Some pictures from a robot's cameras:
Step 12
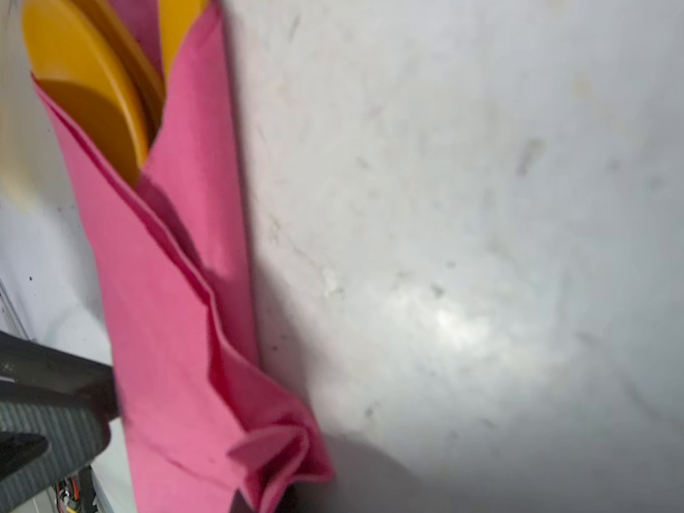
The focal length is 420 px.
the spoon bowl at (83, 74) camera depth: 86 millimetres
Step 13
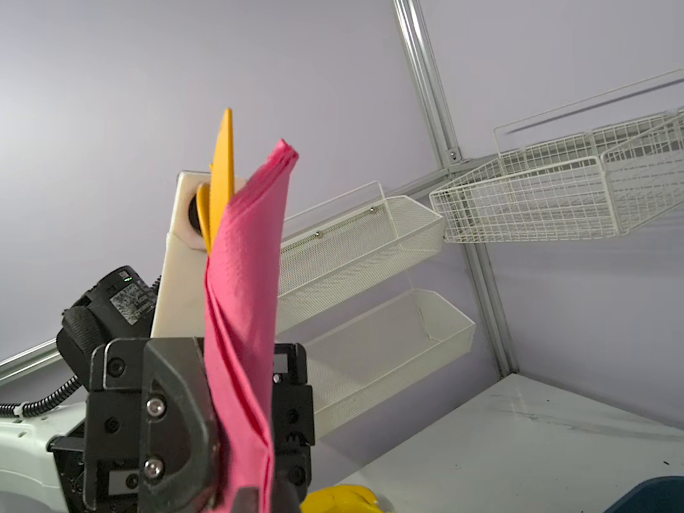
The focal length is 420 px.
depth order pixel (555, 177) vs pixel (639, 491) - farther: pixel (555, 177)
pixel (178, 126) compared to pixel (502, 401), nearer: pixel (178, 126)
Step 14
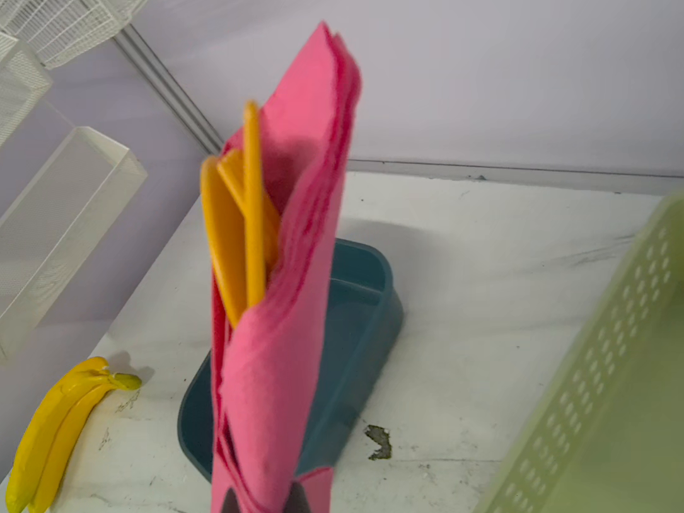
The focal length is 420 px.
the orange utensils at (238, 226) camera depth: 78 millimetres
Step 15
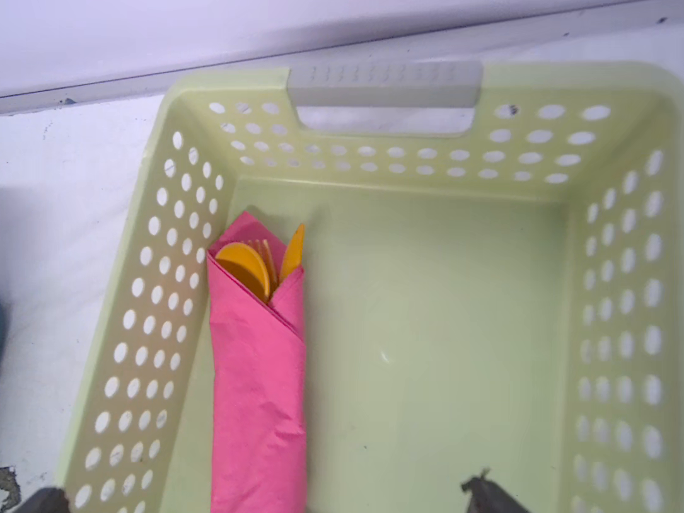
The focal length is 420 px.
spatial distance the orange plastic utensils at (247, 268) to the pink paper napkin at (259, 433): 82 millimetres
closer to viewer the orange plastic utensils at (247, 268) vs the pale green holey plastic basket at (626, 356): the pale green holey plastic basket
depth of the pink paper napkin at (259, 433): 204 millimetres
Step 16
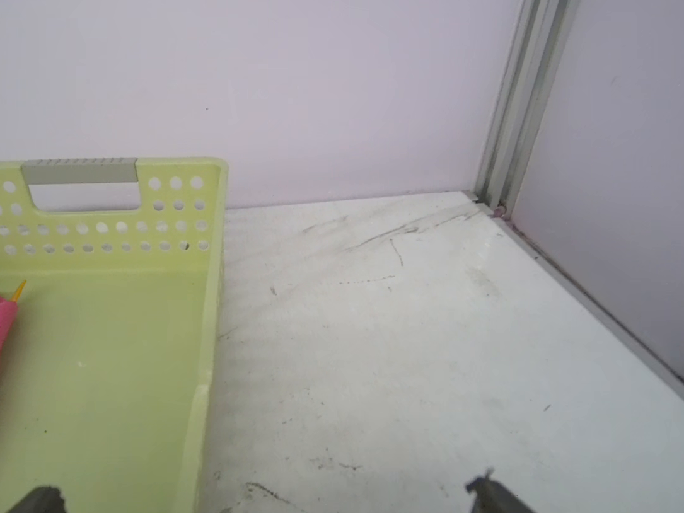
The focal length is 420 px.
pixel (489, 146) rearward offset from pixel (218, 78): 113 millimetres
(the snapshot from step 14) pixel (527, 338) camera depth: 377 millimetres
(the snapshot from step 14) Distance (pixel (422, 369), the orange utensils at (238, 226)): 347 millimetres
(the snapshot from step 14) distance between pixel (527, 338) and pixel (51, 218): 645 millimetres
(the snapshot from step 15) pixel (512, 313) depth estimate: 231 millimetres
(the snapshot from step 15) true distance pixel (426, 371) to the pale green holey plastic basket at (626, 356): 83 millimetres
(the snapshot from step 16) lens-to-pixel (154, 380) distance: 227 millimetres
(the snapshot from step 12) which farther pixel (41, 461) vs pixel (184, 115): pixel (41, 461)
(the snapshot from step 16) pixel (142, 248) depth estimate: 299 millimetres
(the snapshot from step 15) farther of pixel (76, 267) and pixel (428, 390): pixel (76, 267)
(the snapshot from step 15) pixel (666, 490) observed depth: 141 millimetres
